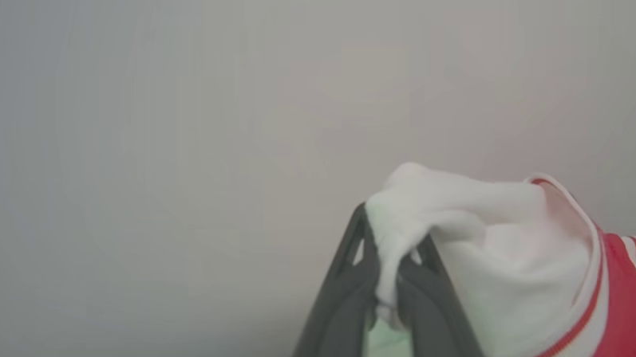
Question: Pick the nearer of the pale wall seen at (201, 72) and the surface at (95, 174).
Answer: I'd say the pale wall seen at (201, 72).

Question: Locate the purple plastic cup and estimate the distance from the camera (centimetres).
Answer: I can't spot any purple plastic cup.

Question: How much distance separates the camera from the surface at (142, 184)? I need it in centimetres.
Answer: Estimated at 34 centimeters.

